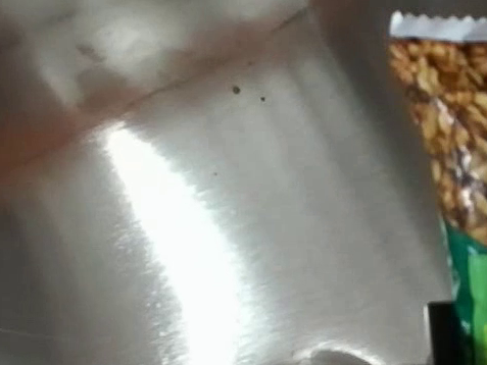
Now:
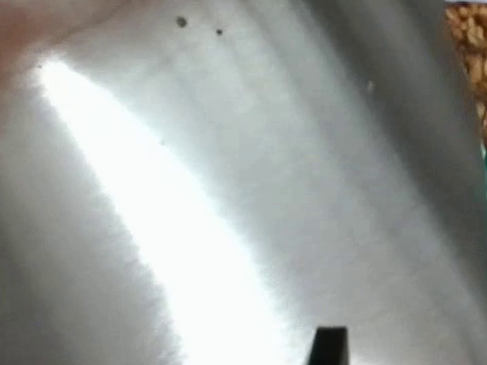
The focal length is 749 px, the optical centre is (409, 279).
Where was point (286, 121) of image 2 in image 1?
[301, 167]
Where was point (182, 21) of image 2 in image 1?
[236, 89]
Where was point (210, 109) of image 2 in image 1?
[248, 155]
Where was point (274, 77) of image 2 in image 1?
[294, 136]
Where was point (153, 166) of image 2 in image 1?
[203, 191]
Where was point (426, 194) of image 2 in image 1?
[396, 224]
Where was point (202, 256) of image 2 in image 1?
[234, 257]
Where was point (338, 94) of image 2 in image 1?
[339, 151]
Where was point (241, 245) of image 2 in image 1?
[263, 251]
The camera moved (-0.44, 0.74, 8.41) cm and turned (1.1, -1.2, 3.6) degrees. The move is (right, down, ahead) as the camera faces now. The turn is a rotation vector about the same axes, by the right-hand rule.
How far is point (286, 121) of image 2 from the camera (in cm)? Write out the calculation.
In image 1: (301, 167)
Lens distortion: small
Without the rotation = (301, 167) rotated by (-1.1, 1.2, -3.6) degrees = (311, 188)
Parallax in y = 188 − 121 = 67 px
Pixels from centre = 188 − 279 = -91 px
Depth = (focal length × move down − pixels from centre × move ahead) / parallax = (749 × 0.74 − (-91) × 8.41) / 67 = (554.26 − (-765.31)) / 67 = 1319.57 / 67 = 19.7 cm
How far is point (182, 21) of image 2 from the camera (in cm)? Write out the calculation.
In image 1: (236, 89)
Lens distortion: small
Without the rotation = (236, 89) rotated by (-1.1, 1.2, -3.6) degrees = (242, 116)
Parallax in y = 116 − 21 = 95 px
Pixels from centre = 116 − 279 = -163 px
Depth = (focal length × move down − pixels from centre × move ahead) / parallax = (749 × 0.74 − (-163) × 8.41) / 95 = (554.26 − (-1370.83)) / 95 = 1925.09 / 95 = 20.3 cm
